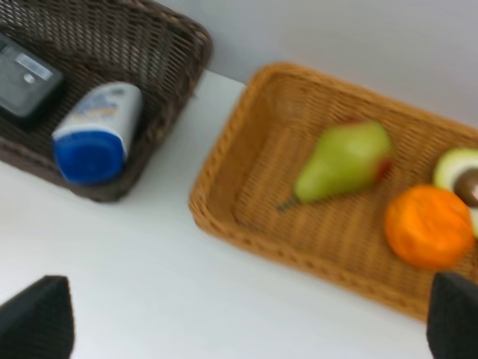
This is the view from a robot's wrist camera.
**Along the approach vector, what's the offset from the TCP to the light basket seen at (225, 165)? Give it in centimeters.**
27.1cm

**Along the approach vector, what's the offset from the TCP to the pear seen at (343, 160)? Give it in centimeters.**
26.9cm

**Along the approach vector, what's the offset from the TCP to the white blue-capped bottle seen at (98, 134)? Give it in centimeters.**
22.7cm

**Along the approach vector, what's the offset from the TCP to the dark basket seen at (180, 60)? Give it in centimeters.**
34.1cm

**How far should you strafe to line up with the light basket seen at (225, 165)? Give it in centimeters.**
1.6cm left

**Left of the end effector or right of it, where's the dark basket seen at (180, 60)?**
left

